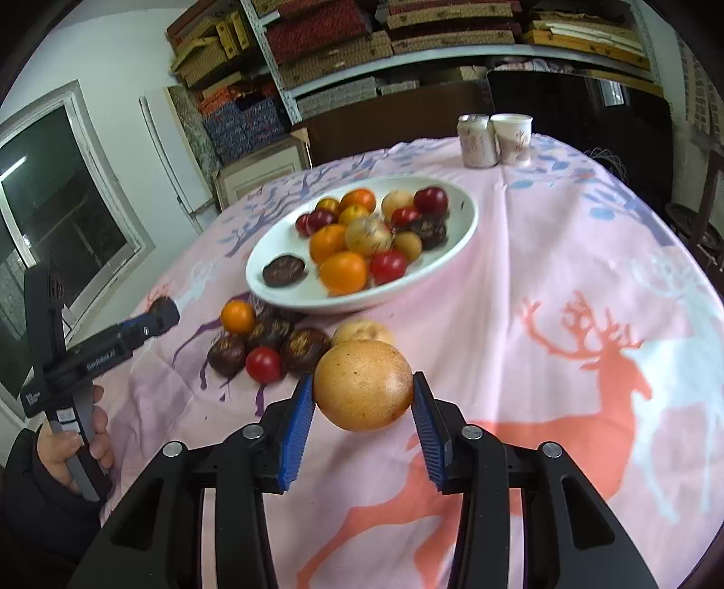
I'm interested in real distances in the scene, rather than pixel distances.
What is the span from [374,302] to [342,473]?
12.2 centimetres

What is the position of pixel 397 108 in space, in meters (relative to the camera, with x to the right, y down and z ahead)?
(0.146, -0.866, 0.971)

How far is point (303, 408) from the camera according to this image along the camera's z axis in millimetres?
96

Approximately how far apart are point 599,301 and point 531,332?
0.233 feet

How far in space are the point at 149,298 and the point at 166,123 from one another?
1343 mm

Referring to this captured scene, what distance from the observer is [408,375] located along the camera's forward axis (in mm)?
114

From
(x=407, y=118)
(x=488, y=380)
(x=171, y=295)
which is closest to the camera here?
(x=488, y=380)

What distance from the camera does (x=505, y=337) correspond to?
6.65 inches

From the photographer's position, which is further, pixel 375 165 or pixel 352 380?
pixel 375 165

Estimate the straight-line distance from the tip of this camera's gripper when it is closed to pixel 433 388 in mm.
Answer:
54

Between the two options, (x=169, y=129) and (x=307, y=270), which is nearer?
(x=307, y=270)

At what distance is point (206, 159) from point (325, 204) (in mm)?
1548

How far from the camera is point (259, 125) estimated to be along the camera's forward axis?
1.216 m

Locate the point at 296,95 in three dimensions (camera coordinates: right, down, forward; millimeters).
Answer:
(-327, -1030, 1027)

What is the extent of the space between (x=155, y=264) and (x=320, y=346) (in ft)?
4.630

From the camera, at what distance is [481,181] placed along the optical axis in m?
0.356

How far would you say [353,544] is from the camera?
0.347 ft

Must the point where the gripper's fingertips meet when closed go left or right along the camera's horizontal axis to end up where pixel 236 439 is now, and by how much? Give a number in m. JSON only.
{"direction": "left", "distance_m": 0.039}

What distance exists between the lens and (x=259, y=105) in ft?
3.703

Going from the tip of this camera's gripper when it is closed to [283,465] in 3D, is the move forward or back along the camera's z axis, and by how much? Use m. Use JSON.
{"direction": "back", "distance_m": 0.064}

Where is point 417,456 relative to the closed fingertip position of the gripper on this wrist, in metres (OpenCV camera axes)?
(0.028, 0.044, 0.006)

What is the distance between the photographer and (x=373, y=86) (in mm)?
973

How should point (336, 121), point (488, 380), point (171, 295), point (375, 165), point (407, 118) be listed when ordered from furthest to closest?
point (336, 121), point (407, 118), point (375, 165), point (171, 295), point (488, 380)

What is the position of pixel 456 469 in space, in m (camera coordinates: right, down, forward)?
(0.025, 0.044, 0.064)

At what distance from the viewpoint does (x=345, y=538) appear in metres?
0.110

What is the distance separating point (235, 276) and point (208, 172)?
1482 mm

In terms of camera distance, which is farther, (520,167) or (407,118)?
(407,118)
